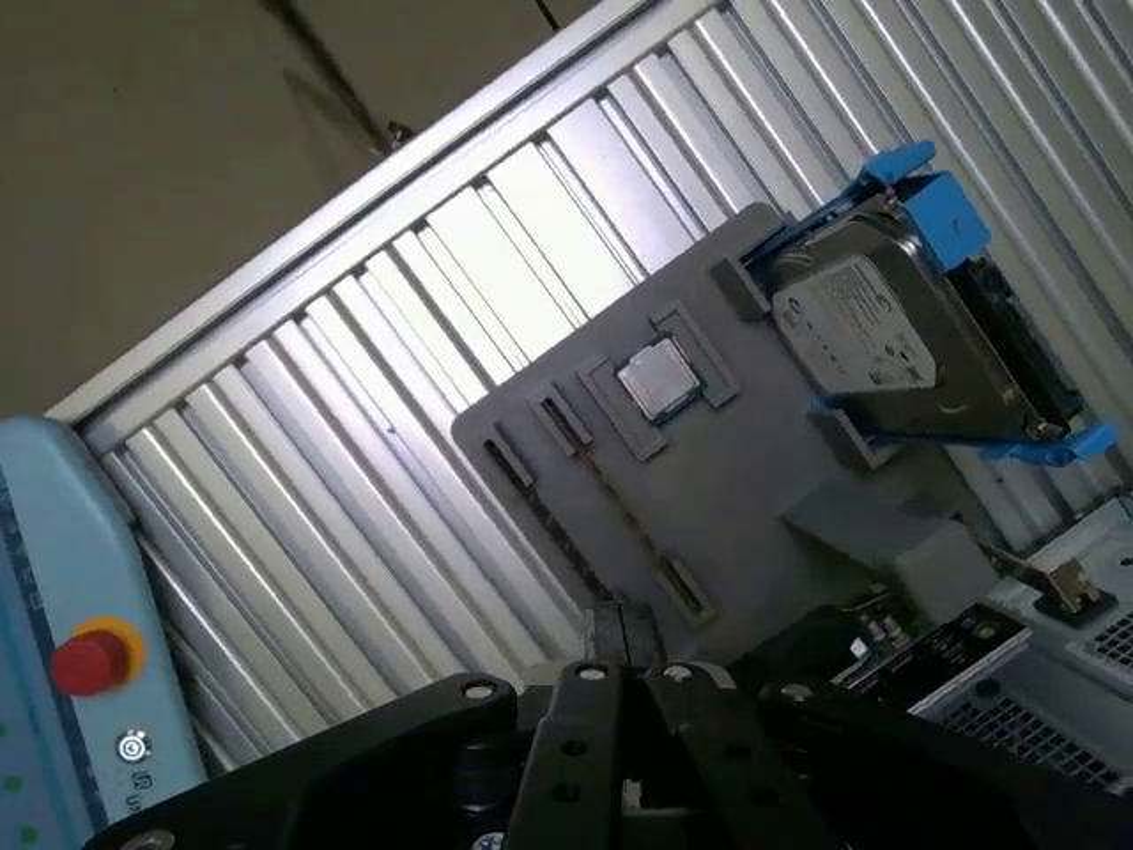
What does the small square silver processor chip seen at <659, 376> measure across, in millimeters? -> 33 millimeters
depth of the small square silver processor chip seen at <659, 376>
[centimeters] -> 35.7 centimeters
